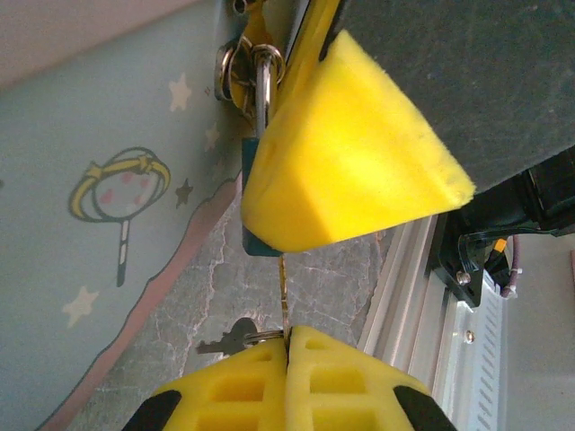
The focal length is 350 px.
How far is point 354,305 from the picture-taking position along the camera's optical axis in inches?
9.37

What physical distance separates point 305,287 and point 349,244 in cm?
5.7

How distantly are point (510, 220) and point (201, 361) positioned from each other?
1.022 feet

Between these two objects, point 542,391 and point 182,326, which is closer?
point 182,326

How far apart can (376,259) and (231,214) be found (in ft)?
0.418

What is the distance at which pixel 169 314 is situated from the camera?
6.37 inches

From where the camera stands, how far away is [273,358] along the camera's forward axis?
7.5 cm

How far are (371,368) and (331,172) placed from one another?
39 mm

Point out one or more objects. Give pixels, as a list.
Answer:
- key (285, 296)
- pale-blue tin (90, 180)
- dark-blue padlock (255, 241)

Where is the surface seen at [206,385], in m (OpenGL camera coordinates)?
(-0.014, -0.031, -0.065)

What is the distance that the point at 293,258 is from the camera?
22.0 centimetres

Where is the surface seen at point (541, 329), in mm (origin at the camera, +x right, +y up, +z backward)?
(312, -136, -423)

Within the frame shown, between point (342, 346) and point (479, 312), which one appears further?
point (479, 312)

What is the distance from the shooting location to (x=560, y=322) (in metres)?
0.469

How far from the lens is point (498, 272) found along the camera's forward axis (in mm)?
403

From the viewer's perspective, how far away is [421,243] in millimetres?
321

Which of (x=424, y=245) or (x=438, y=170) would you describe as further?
(x=424, y=245)

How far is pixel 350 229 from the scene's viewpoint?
2.35 inches
